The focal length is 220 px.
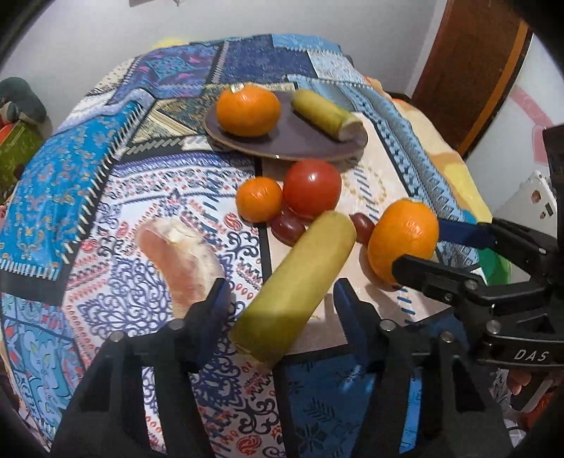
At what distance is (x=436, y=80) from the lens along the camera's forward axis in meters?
1.239

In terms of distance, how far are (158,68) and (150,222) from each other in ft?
1.250

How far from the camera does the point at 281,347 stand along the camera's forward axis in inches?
4.06

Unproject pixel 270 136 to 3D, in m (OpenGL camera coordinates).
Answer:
(-0.014, 0.100, -0.224)

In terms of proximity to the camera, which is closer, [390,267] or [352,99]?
[390,267]

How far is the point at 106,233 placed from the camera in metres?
0.149

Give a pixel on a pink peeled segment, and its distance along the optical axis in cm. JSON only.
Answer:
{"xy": [179, 252], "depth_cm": 13.3}

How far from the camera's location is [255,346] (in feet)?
0.320

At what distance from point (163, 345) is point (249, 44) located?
617 millimetres

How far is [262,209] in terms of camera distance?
15.8 centimetres

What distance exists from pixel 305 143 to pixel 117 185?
0.689 ft

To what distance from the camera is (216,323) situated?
0.301ft

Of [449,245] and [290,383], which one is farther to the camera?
[449,245]

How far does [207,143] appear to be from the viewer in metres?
0.212

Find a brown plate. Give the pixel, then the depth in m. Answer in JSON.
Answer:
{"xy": [303, 140], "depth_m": 0.230}

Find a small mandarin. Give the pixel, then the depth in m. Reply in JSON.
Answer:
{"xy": [258, 198], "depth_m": 0.156}

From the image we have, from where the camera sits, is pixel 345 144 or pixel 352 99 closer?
pixel 345 144

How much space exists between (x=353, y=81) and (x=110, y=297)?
20.78 inches

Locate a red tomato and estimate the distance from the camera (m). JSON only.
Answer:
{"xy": [311, 188], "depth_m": 0.156}

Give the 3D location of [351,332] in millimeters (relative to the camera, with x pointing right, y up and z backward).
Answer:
(30, -46, -84)

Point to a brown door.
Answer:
[469,67]

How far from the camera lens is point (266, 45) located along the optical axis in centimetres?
39.6
